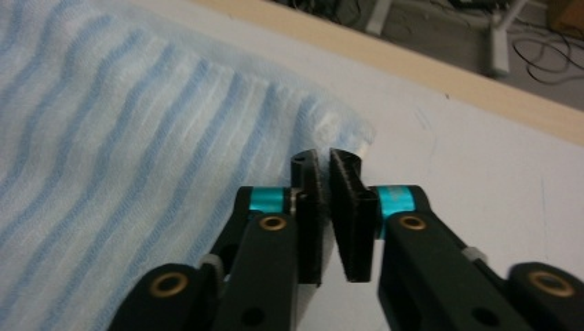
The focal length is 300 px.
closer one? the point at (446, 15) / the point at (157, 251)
the point at (157, 251)
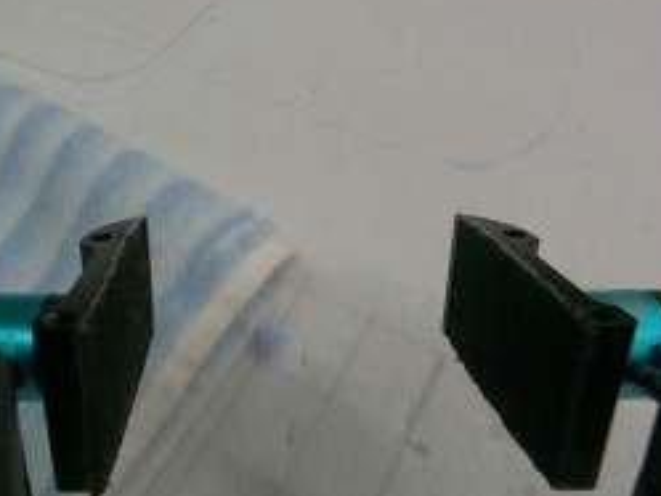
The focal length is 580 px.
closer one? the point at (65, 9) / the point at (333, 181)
the point at (333, 181)
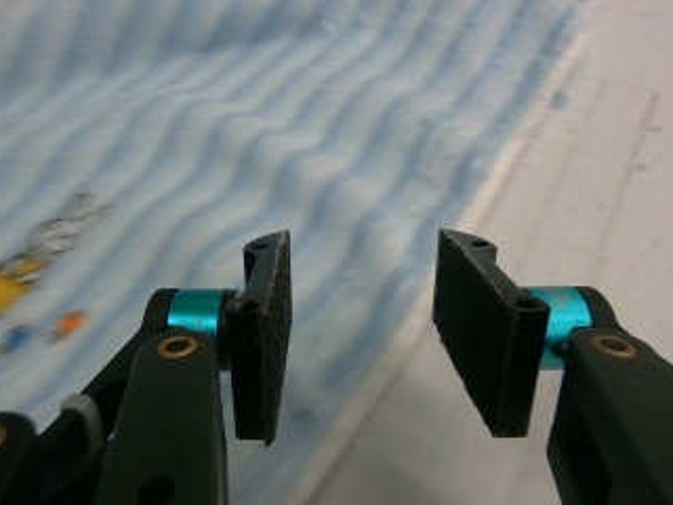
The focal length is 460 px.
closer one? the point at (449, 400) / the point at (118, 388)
the point at (118, 388)
